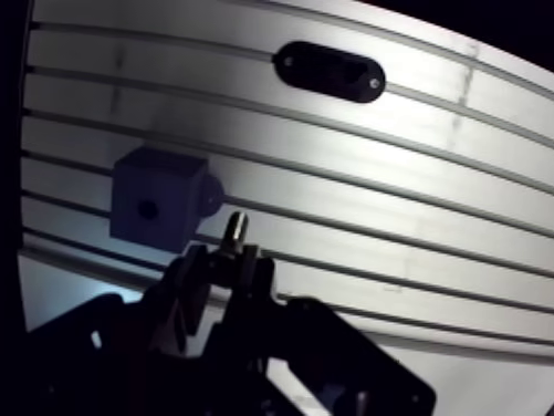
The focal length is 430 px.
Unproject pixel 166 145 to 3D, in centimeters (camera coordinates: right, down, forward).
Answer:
(-11.4, -6.4, 42.3)

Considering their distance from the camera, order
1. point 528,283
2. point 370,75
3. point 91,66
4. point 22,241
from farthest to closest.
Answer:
1. point 22,241
2. point 528,283
3. point 91,66
4. point 370,75

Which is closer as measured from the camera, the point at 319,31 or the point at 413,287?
the point at 319,31

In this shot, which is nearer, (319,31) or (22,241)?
(319,31)

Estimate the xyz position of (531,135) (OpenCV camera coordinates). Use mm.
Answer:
(273, -81, 394)

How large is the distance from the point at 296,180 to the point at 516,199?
24.5 centimetres

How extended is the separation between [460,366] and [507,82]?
351 millimetres

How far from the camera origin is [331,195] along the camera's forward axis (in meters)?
0.43

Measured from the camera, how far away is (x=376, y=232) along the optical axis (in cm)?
44.6

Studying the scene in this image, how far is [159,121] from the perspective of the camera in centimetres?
41.5

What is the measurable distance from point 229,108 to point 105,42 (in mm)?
152

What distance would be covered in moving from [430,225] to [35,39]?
1.580ft

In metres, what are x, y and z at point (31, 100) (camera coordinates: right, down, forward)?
(-0.280, -0.123, 0.413)

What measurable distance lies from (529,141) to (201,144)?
0.35 meters

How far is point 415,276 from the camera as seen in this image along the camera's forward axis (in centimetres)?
45.4

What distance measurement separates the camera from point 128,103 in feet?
1.34

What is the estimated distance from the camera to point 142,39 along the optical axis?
0.39m

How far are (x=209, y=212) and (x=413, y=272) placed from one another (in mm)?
231

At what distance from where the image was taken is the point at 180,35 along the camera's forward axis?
1.260 ft

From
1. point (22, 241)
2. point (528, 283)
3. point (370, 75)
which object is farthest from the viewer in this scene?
point (22, 241)

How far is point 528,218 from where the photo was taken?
0.42 metres

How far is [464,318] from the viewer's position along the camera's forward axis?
1.539 feet

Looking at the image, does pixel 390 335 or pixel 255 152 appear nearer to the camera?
pixel 255 152
